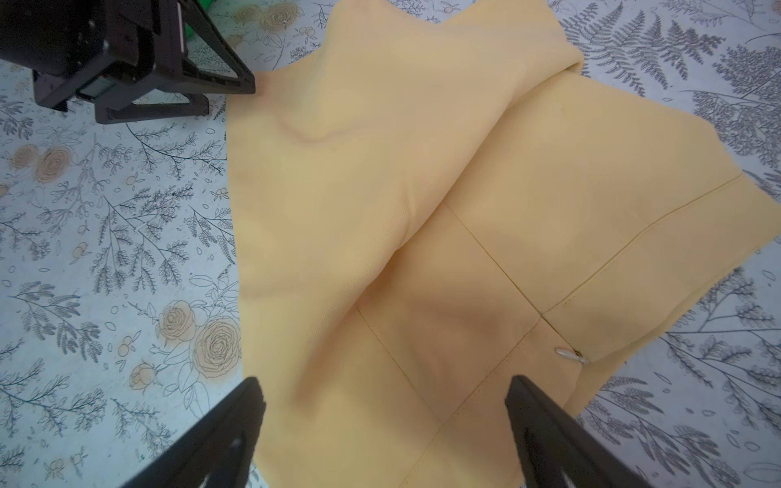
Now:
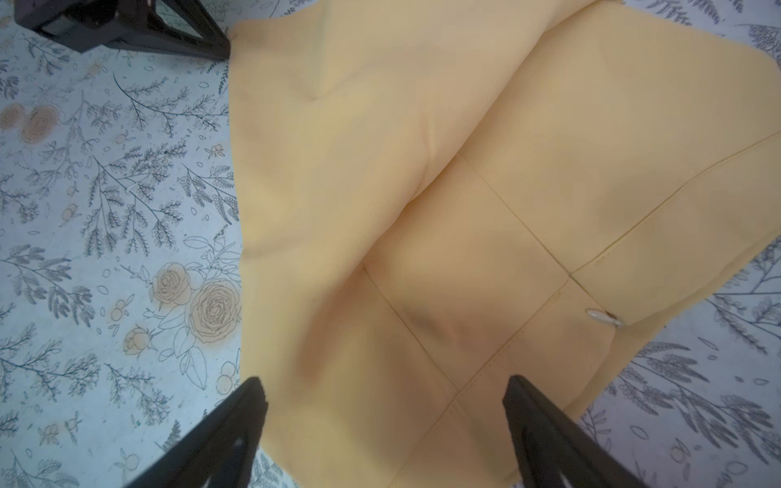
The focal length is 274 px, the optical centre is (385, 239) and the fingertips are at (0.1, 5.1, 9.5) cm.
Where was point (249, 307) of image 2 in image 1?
[249, 343]
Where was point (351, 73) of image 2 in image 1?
[343, 128]
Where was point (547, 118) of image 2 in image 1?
[519, 172]
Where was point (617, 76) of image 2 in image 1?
[578, 138]
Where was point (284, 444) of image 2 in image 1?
[281, 470]
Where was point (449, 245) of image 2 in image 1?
[434, 285]
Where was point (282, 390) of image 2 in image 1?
[279, 420]
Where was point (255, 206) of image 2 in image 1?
[257, 247]
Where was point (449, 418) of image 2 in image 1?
[435, 449]
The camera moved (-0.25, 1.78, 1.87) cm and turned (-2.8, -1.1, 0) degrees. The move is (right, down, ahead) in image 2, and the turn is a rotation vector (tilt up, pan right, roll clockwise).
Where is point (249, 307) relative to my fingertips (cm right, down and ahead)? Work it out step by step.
Match in image 1: (249, 343)
Lens distortion: small, but non-square pixels can throw off triangulation
Estimated depth ≈ 17.4 cm
Right of the camera ≈ -8.7 cm
Down from the camera ≈ 4.0 cm
From the fingertips = (right, down, depth) - fingertips = (-8.7, 4.0, 17.4) - (0.1, 5.1, 9.5) = (-8.8, -1.1, 7.9) cm
If I closed now, would that point be between the fingertips? no
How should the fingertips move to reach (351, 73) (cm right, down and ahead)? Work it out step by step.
Match in image 1: (343, 128)
Lens distortion: small, but non-square pixels can throw off triangulation
Estimated depth ≈ 18.4 cm
Right of the camera ≈ -2.3 cm
Down from the camera ≈ -10.4 cm
From the fingertips = (right, down, depth) - fingertips = (-2.3, -10.4, 18.4) - (0.1, 5.1, 9.5) = (-2.4, -15.5, 8.9) cm
If I closed now, would that point be between the fingertips? no
